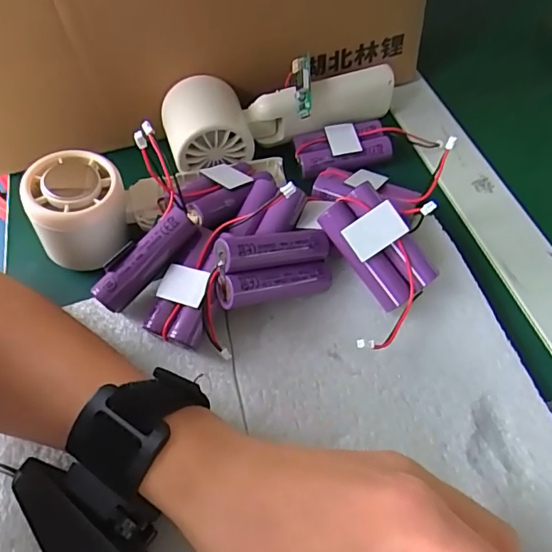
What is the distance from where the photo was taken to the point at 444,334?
26.8 cm

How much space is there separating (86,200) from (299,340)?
0.14 m

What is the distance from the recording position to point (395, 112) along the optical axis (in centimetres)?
39.0

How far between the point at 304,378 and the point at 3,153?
0.27 m

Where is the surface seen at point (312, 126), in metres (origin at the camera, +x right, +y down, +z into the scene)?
(0.026, -0.107, 0.354)

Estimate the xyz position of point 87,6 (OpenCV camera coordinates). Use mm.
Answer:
(-106, -151, 277)

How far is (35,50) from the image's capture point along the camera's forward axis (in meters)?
0.30

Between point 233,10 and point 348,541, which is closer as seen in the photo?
point 348,541

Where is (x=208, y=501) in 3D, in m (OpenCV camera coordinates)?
(-0.024, 0.079, 0.173)

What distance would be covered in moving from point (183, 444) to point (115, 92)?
0.25 meters

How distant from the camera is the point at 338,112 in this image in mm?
354

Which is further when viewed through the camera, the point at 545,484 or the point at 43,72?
the point at 43,72

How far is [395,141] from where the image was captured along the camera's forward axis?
34.9cm

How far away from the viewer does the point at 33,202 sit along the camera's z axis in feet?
0.90

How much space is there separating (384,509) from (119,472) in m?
0.10

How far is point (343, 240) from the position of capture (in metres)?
0.27

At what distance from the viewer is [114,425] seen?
7.42 inches

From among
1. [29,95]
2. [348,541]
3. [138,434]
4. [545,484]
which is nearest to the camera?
[348,541]

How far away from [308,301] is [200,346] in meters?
0.07

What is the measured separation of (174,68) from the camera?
0.33 m

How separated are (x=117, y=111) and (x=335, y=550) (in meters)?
0.31

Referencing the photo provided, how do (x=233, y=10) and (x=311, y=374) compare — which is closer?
(x=311, y=374)

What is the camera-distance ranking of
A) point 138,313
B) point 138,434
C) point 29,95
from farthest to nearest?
point 29,95
point 138,313
point 138,434
